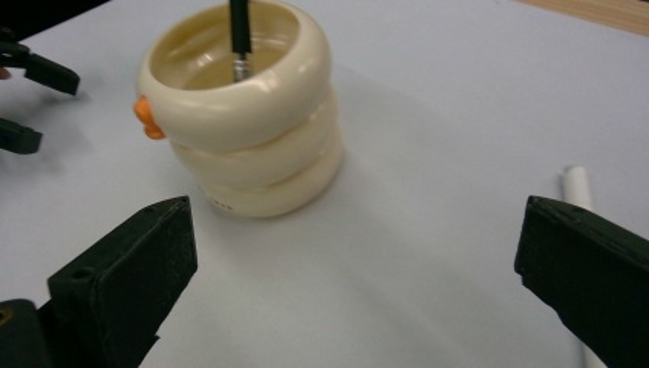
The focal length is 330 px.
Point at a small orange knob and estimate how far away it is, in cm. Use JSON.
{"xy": [153, 132], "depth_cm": 16.2}
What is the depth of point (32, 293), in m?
0.208
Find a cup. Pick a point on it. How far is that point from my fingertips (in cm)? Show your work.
Where the fingertips would meet: pixel (350, 203), depth ≈ 11.2 cm
Cup: pixel (251, 129), depth ≈ 14.9 cm
Ahead = object depth - fingertip depth = 14.9 - 11.2 = 3.7 cm
Right of the fingertips ≈ -4.1 cm
Down from the fingertips ≈ -3.1 cm
Distance = sqrt(ahead^2 + right^2 + down^2) = sqrt(3.7^2 + (-4.1)^2 + (-3.1)^2) = 6.3 cm
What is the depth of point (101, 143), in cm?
28.4
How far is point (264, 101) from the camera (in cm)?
14.4
